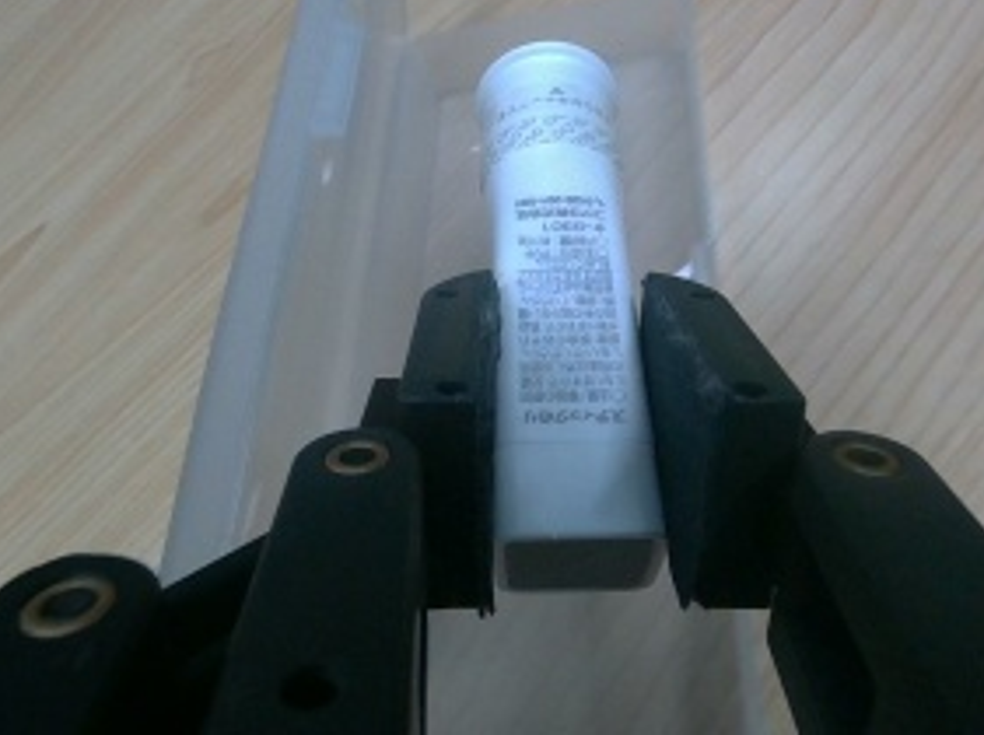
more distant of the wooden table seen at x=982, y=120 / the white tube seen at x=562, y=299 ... wooden table
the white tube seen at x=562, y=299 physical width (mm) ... 17
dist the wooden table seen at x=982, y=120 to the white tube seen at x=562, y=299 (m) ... 0.119
